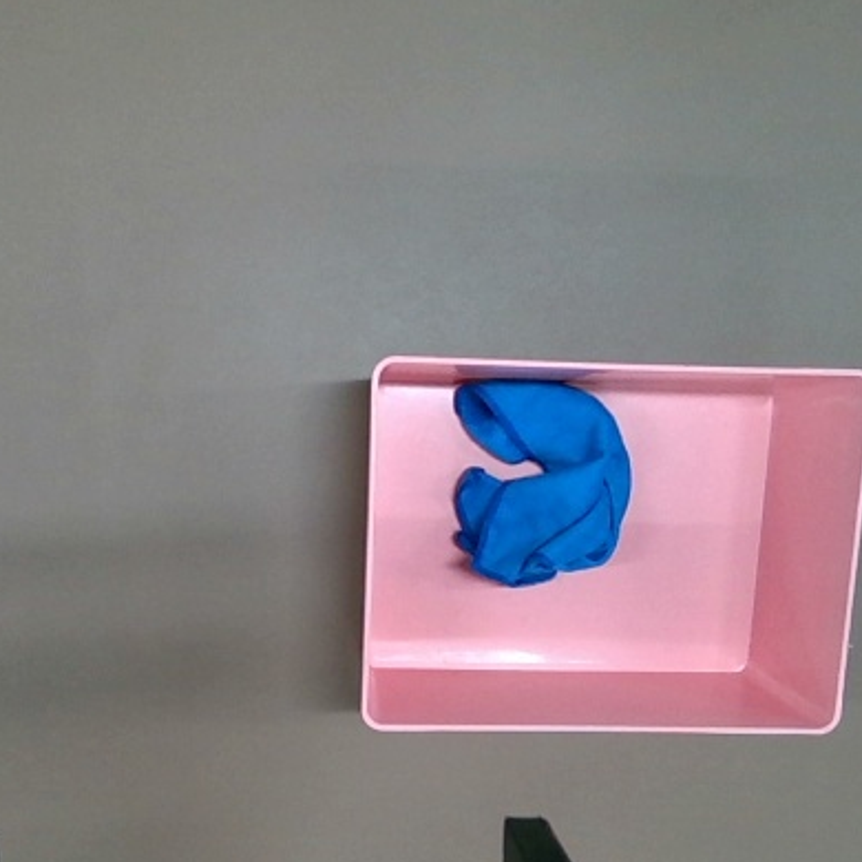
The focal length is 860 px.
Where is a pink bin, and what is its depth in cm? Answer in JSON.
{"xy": [712, 622], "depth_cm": 66.7}
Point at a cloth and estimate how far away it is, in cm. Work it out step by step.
Location: (535, 527)
Edge pixels: (458, 484), (631, 484)
Apparent size = 631 − 458 = 173 px
True size ≈ 12.4 cm
Depth = focal length × true size ÷ apparent size = 860 × 12.4 ÷ 173 = 61.6 cm
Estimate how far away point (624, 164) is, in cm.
61.5
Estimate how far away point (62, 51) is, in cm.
59.8
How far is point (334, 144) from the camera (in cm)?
61.0
